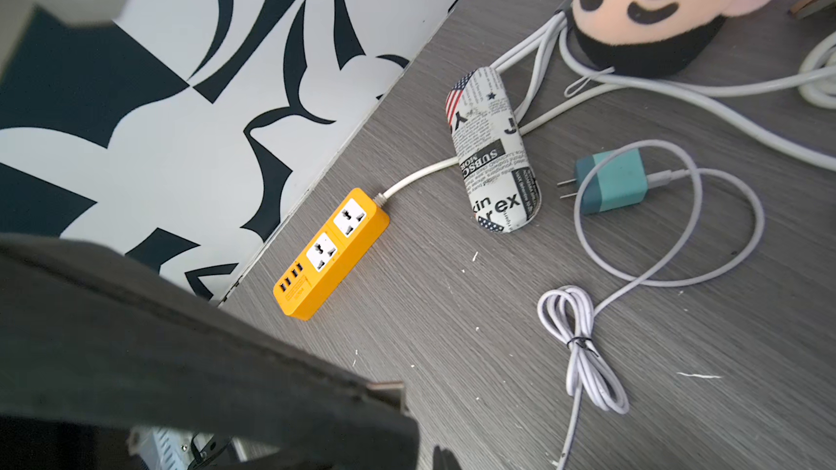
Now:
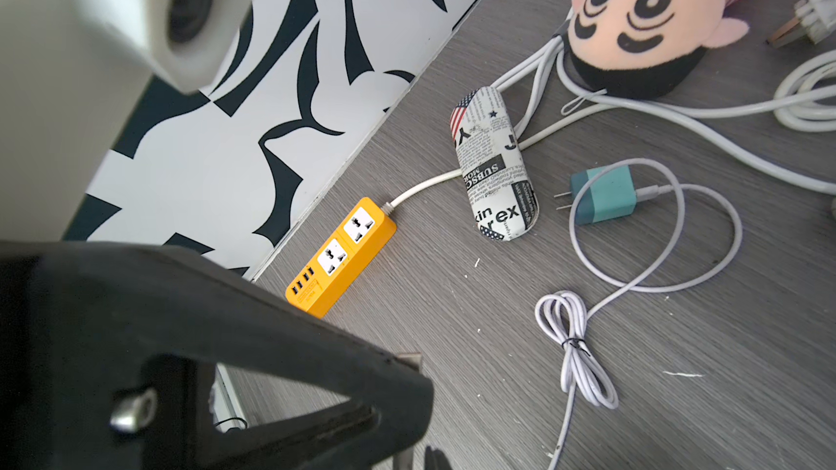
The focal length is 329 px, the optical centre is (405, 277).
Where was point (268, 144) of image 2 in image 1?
[254, 133]
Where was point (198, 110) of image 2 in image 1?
[176, 95]
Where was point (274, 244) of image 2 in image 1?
[264, 239]
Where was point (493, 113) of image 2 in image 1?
[492, 95]
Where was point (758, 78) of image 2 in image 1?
[780, 53]
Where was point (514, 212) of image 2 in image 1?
[514, 201]
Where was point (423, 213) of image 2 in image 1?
[418, 204]
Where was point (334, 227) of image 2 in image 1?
[323, 220]
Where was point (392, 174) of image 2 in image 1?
[385, 163]
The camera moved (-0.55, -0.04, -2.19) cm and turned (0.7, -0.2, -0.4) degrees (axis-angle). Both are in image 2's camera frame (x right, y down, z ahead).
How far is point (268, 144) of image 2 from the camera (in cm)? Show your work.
Same point in image 1: (254, 133)
Lens distortion: small, but non-square pixels can throw off triangulation
Estimated depth: about 44.7 cm
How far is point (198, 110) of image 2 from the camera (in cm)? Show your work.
Same point in image 1: (176, 95)
Lens distortion: small, but non-square pixels can throw off triangulation
Estimated depth: about 37.5 cm
